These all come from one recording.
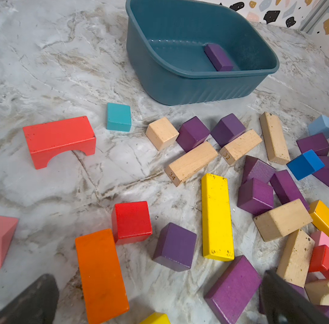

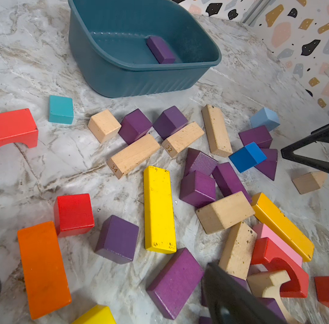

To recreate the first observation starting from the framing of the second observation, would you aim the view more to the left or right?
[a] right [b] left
[b] left
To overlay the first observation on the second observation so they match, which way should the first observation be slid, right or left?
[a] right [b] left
[b] left
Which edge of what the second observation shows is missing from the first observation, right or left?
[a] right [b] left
[a] right
